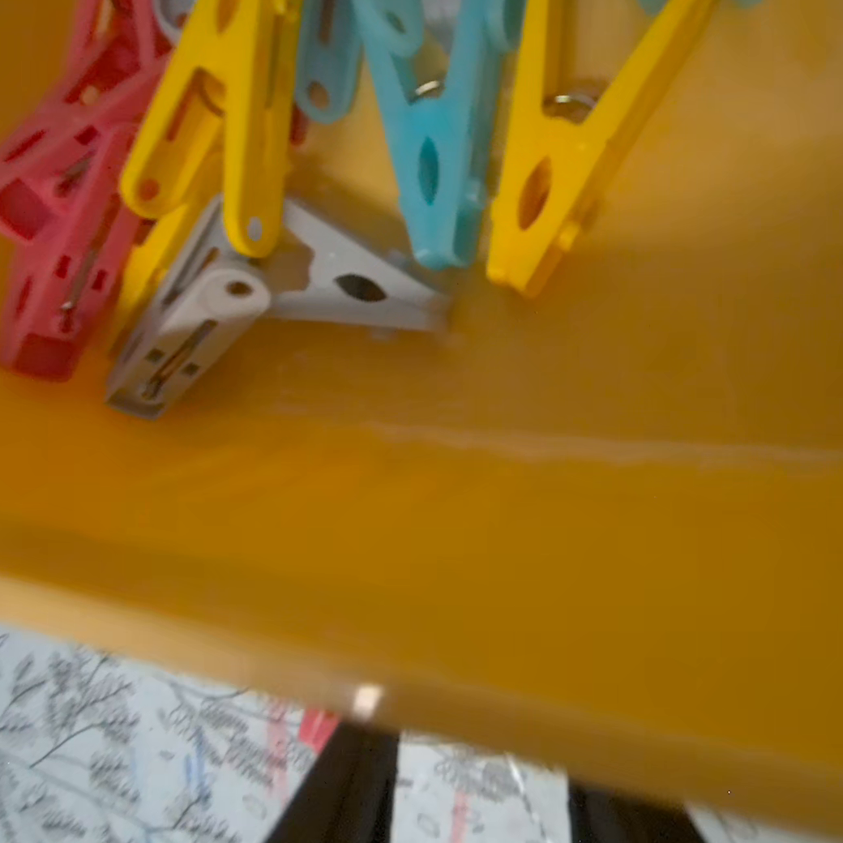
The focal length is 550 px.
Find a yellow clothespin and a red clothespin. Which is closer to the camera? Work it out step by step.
Yellow clothespin: at (562, 156), depth ≈ 9.4 cm
Red clothespin: at (64, 281), depth ≈ 11.8 cm
Comparison: 9.4 < 11.8
Closer: yellow clothespin
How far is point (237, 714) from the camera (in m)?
0.14
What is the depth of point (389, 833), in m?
0.09
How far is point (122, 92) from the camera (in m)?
0.12
